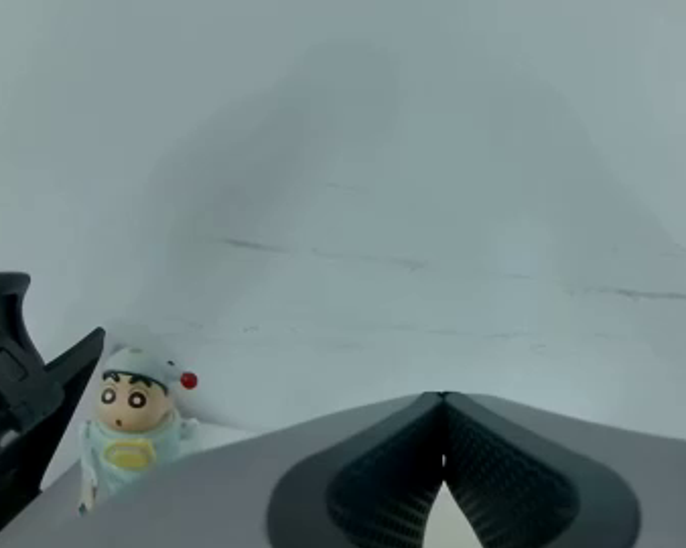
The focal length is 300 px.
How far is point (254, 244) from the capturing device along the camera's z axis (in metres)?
0.486

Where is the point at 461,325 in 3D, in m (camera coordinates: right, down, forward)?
(0.195, 0.091, 0.486)

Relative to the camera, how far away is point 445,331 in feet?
1.601

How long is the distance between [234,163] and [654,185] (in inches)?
33.97

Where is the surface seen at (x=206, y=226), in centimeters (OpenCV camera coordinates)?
(-21.7, -7.1, 48.7)

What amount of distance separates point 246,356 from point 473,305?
38.1 cm

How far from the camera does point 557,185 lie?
45.1 cm

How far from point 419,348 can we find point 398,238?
0.607 feet

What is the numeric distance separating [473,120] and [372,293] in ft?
1.117

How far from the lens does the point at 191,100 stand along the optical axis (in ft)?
1.521

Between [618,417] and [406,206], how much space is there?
0.682m

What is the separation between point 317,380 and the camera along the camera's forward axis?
1.656 ft

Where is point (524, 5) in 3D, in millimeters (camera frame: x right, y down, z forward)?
(328, -550, 402)

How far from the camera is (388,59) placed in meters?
0.440

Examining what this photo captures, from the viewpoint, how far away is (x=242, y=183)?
47.6 centimetres

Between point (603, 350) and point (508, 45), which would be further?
point (603, 350)

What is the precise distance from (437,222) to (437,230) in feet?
0.044

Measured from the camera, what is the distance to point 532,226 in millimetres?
462

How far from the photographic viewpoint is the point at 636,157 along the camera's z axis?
43.0 centimetres
